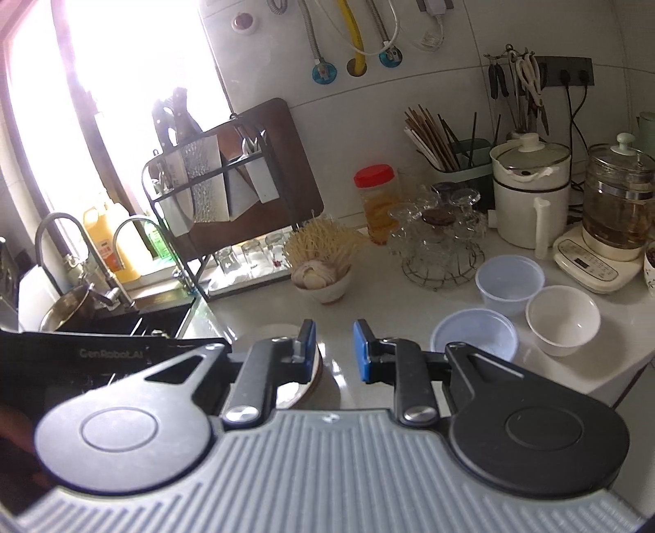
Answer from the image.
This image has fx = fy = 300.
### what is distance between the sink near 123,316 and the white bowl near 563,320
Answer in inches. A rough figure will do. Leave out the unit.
45

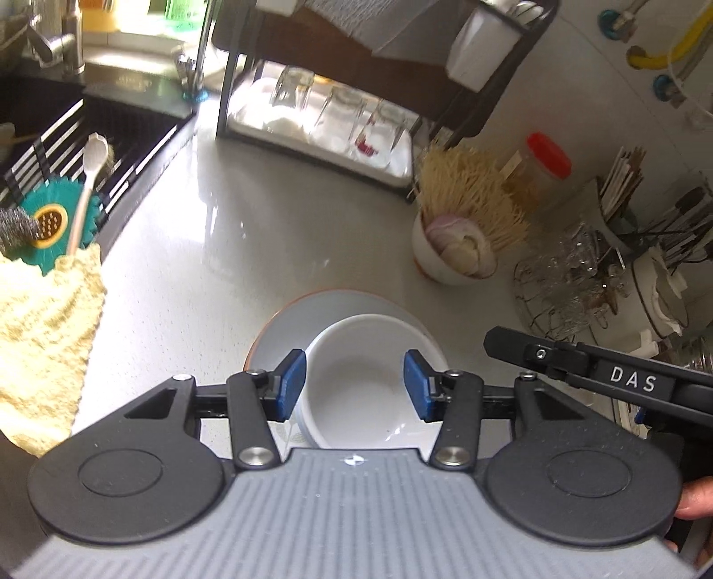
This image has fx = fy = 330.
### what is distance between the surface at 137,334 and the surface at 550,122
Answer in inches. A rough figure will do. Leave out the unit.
25

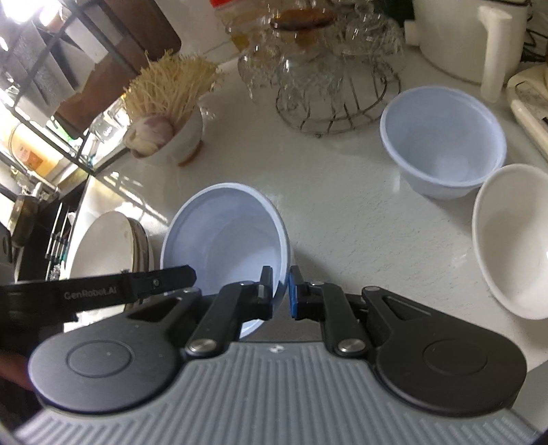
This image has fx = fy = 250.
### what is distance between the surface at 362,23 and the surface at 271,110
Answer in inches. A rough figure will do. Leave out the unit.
7

